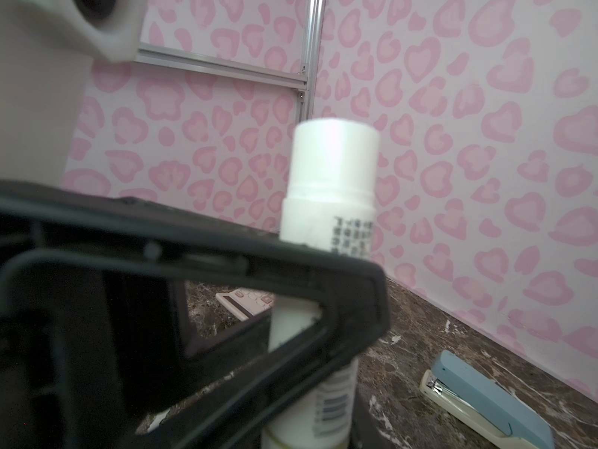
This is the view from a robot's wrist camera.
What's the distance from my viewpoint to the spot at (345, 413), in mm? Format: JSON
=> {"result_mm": 63}
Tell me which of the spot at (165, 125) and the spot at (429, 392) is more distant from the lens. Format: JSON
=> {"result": "spot at (165, 125)"}
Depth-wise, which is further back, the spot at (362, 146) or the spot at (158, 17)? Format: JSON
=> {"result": "spot at (158, 17)"}
